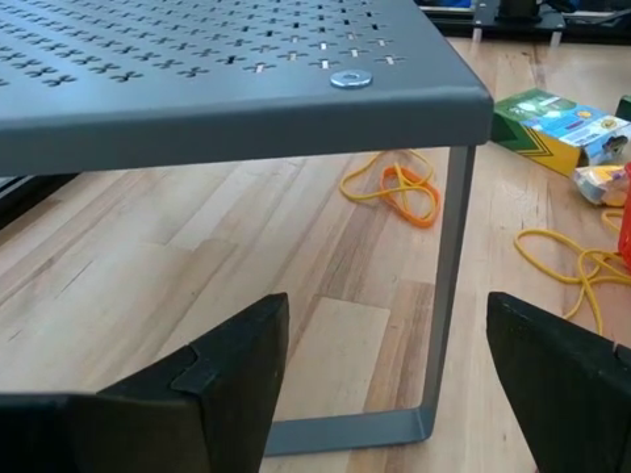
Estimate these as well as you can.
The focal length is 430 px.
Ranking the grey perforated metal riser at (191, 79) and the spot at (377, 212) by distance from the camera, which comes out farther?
The spot at (377, 212)
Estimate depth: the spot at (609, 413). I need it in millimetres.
Approximately 59 mm
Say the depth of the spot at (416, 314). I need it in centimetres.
Approximately 23.5 cm
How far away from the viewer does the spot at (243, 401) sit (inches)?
Approximately 3.0 in
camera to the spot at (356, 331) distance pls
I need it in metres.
Approximately 0.230 m
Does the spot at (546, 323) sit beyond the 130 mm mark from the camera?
No
